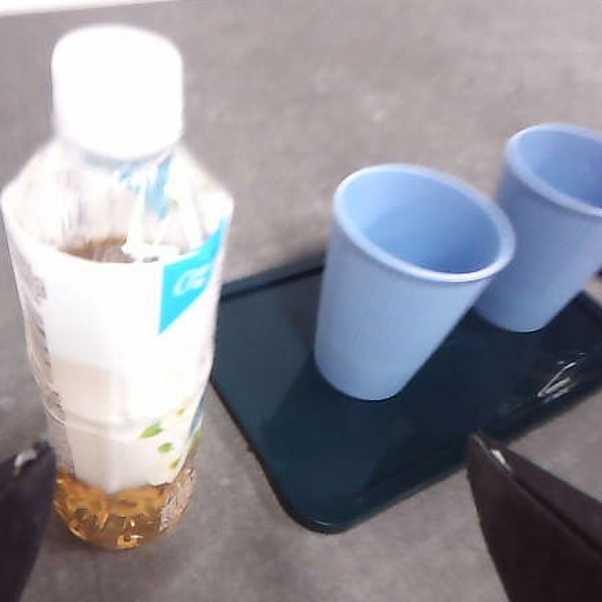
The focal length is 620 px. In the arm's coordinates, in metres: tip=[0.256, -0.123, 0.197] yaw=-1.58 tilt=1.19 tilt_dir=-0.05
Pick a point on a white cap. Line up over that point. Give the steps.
White cap: at (117, 74)
Going straight down, the gripper lands: below the image
Error right in the image ≈ -0.038 m
Error up in the image ≈ 0.068 m
Image right, in the arm's axes = (cos(yaw), sin(yaw)) = (cos(-1.58), sin(-1.58)) = (-0.009, -1.000)
Image up, in the arm's axes = (-sin(yaw), cos(yaw)) = (1.000, -0.009)
Move = error right * image right + error up * image up = -0.038 * (-0.009, -1.000) + 0.068 * (1.000, -0.009) = (0.068, 0.037) m
Target = tip + move = (0.256, -0.123) + (0.068, 0.037) = (0.324, -0.086) m
Distance to move = sqrt(0.068^2 + 0.037^2) = 0.077 m
Lined up before the move (within 0.02 m)? 0.077 >= 0.02, so no
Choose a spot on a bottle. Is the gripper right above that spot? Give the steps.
Bottle: at (117, 221)
Going straight down, the gripper lands: below the image
Error right in the image ≈ -0.039 m
Error up in the image ≈ 0.061 m
Image right, in the arm's axes = (cos(yaw), sin(yaw)) = (cos(-1.58), sin(-1.58)) = (-0.009, -1.000)
Image up, in the arm's axes = (-sin(yaw), cos(yaw)) = (1.000, -0.009)
Move = error right * image right + error up * image up = -0.039 * (-0.009, -1.000) + 0.061 * (1.000, -0.009) = (0.061, 0.038) m
Target = tip + move = (0.256, -0.123) + (0.061, 0.038) = (0.317, -0.085) m
Distance to move = sqrt(0.061^2 + 0.038^2) = 0.072 m
Lined up (within 0.02 m)? 0.072 >= 0.02, so no
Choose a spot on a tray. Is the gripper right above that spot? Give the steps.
Tray: at (342, 456)
Going straight down, the gripper lands: below the image
Error right in the image ≈ 0.056 m
Error up in the image ≈ 0.113 m
Image right, in the arm's axes = (cos(yaw), sin(yaw)) = (cos(-1.58), sin(-1.58)) = (-0.009, -1.000)
Image up, in the arm's axes = (-sin(yaw), cos(yaw)) = (1.000, -0.009)
Move = error right * image right + error up * image up = 0.056 * (-0.009, -1.000) + 0.113 * (1.000, -0.009) = (0.112, -0.057) m
Target = tip + move = (0.256, -0.123) + (0.112, -0.057) = (0.368, -0.180) m
Distance to move = sqrt(0.112^2 + (-0.057)^2) = 0.126 m
Lined up (within 0.02 m)? 0.126 >= 0.02, so no
